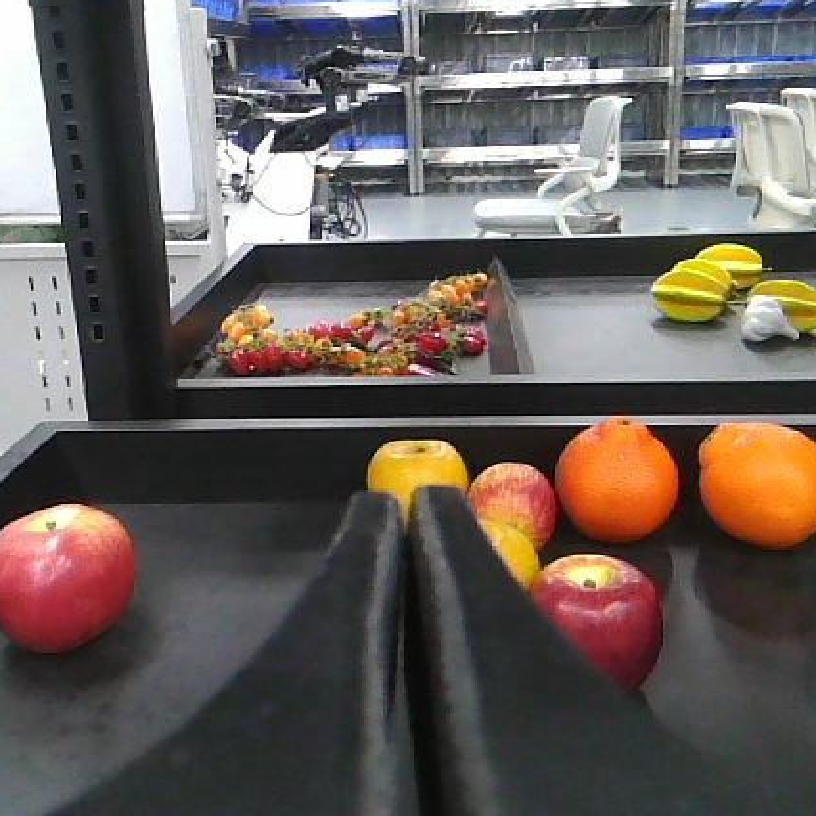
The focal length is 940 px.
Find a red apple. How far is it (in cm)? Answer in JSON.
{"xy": [60, 575], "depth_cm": 58.8}
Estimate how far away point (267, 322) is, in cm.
131.1
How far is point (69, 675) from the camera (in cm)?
59.3
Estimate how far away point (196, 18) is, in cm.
150.1
